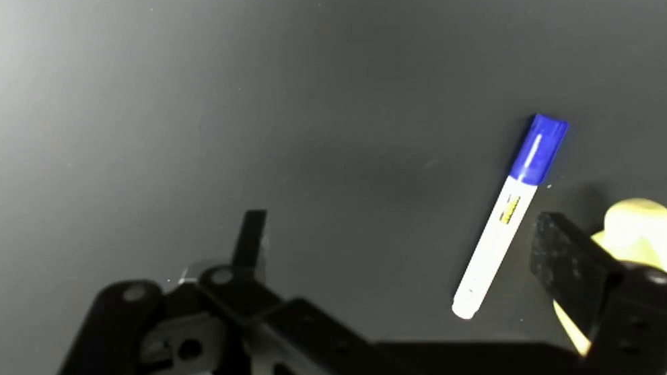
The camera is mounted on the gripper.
estimated depth of the spot at [293, 38]	254 mm
foreground pick, the spot at [159, 292] vs the spot at [80, 176]	the spot at [159, 292]
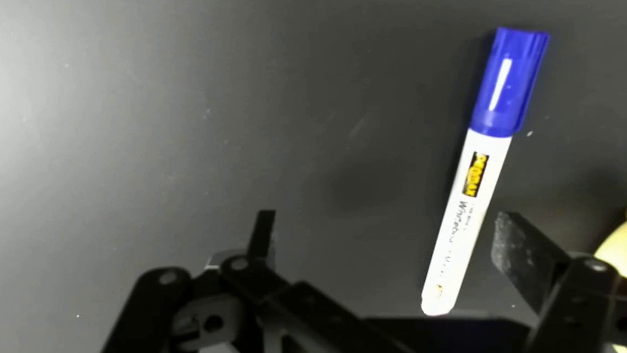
estimated depth of the spot at [554, 100]	160 mm
foreground pick, the spot at [172, 321] vs the spot at [359, 181]	the spot at [172, 321]
